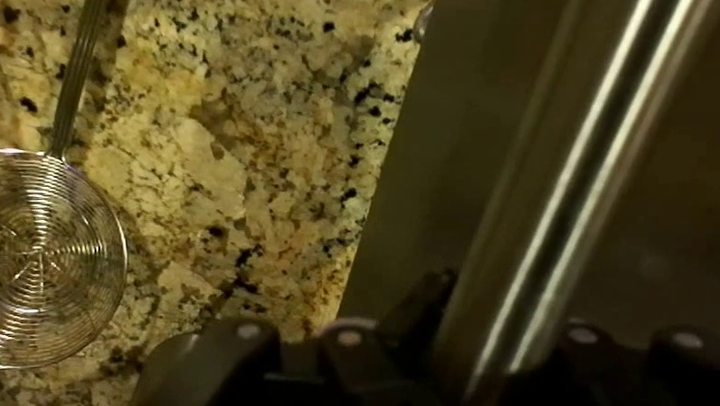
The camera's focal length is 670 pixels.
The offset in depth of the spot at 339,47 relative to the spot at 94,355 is -0.074 meters.
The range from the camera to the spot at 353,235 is 0.465 meters.
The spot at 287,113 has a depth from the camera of 0.434 meters.
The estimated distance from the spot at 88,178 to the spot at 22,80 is 0.072 meters.
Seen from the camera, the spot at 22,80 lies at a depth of 0.420 meters.
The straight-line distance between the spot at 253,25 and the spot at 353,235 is 0.151 meters.
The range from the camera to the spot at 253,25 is 0.414 meters.
